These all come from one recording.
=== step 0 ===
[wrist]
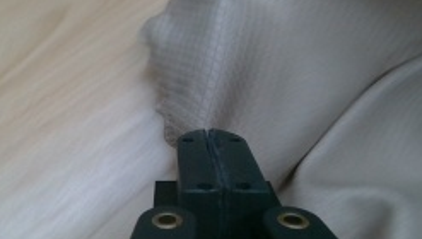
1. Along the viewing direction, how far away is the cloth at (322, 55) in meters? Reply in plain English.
The depth is 0.148 metres.
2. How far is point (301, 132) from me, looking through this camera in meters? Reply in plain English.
Somewhere near 0.142 metres.
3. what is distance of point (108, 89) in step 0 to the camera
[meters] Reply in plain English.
Point (108, 89) in step 0 sits about 0.156 metres away.
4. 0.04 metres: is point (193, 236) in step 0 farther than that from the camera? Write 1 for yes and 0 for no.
1
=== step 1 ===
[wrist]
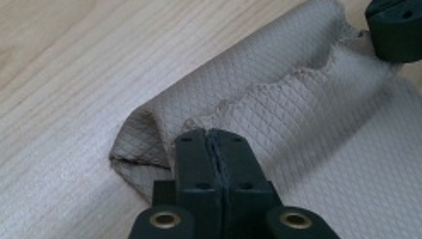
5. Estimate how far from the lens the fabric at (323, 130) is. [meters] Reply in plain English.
0.124 metres or so.
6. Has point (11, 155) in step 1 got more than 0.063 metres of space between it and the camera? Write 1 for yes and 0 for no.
1
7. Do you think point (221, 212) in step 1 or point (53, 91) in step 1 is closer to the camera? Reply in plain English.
Point (221, 212) in step 1 is closer to the camera.
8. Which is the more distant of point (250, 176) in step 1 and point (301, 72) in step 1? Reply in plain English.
Point (301, 72) in step 1 is further.
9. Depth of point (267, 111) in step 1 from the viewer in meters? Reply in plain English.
0.105 metres from the camera.
